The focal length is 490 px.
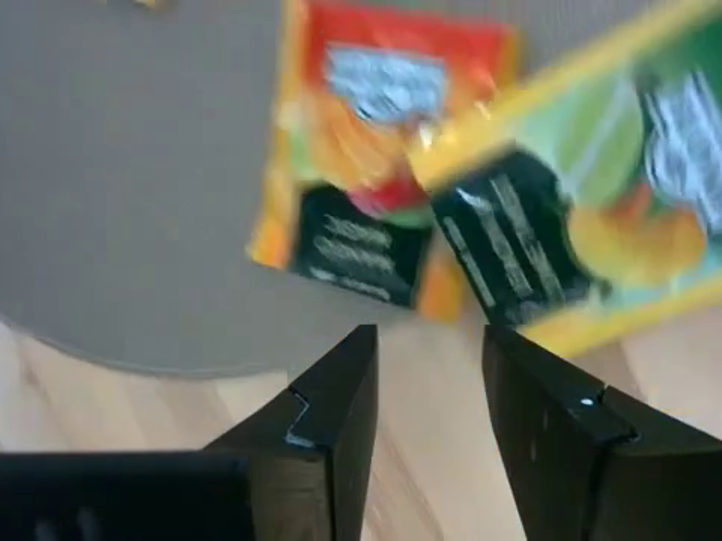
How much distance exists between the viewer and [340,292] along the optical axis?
0.143 metres

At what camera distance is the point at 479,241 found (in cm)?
12.0

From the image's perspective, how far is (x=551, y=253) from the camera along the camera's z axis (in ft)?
0.376

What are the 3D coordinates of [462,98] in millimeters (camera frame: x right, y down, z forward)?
(25, -42, 117)

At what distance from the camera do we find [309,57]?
0.131 metres

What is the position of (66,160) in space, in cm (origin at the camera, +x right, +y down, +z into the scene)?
(-10.2, -3.8, 17.6)

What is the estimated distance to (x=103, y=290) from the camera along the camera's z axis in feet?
0.598

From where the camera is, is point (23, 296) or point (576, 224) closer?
point (576, 224)

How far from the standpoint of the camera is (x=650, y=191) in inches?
4.10

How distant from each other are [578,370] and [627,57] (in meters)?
0.070

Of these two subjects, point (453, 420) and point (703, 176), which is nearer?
point (703, 176)

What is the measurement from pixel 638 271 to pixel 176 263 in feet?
0.450

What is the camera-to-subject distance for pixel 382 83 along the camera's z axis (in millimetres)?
124

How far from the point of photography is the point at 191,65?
148mm

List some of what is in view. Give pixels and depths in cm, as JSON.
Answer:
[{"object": "orange-red sachet", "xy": [379, 151], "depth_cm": 12.8}]

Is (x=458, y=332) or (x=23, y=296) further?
(x=23, y=296)

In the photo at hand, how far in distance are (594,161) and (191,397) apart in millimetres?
149

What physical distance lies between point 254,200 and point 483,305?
0.243ft
